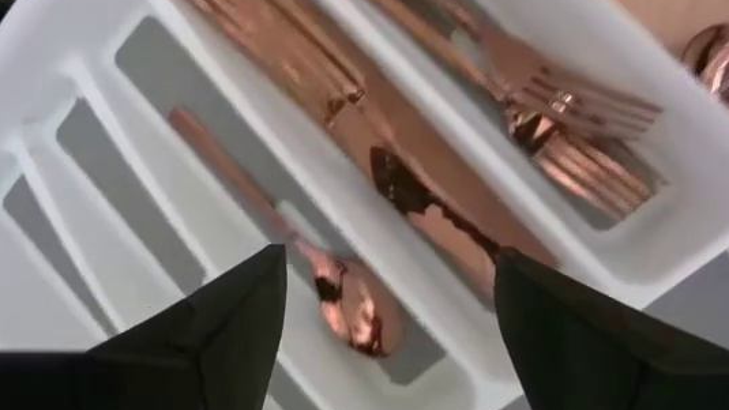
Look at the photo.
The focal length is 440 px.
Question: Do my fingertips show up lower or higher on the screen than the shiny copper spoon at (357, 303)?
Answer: higher

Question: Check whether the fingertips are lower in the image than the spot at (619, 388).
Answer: no

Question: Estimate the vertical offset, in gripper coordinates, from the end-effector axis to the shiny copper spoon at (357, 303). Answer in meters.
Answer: down: 0.068m

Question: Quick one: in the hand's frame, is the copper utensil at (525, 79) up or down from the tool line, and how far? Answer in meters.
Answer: up: 0.032m

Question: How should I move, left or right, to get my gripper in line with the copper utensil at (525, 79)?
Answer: right

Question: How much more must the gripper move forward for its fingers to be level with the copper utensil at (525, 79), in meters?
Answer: 0.091m

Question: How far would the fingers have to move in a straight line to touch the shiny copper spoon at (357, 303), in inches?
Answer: 4.1in

